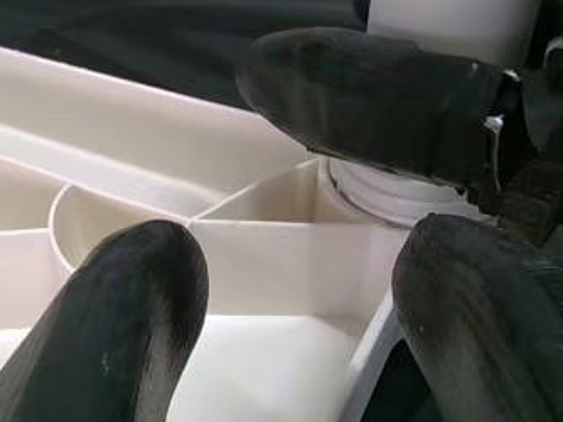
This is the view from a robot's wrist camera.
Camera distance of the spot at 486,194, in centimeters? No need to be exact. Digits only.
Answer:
13
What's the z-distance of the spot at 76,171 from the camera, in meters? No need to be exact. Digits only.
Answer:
0.20
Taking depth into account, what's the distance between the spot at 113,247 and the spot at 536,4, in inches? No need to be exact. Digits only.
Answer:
4
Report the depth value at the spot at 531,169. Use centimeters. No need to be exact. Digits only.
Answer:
12
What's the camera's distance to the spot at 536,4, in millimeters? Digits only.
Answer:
135
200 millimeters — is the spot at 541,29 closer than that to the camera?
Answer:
Yes.
